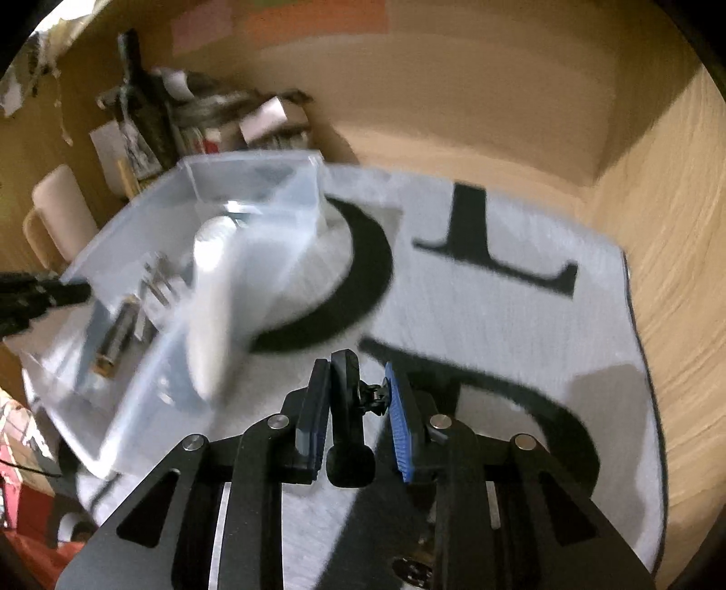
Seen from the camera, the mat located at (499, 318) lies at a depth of 19.4 cm.
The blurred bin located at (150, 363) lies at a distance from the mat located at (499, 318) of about 22.1 cm.
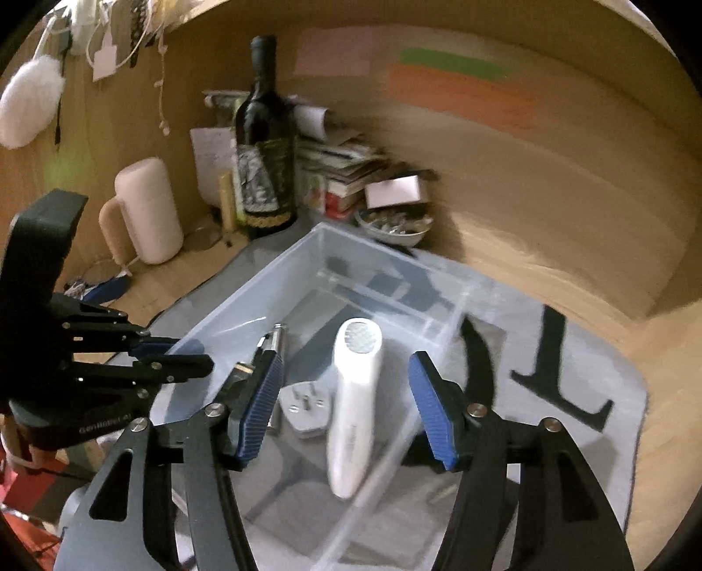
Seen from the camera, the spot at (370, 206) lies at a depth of 35.7 cm.
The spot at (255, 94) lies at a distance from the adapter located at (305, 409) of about 32.0 cm.
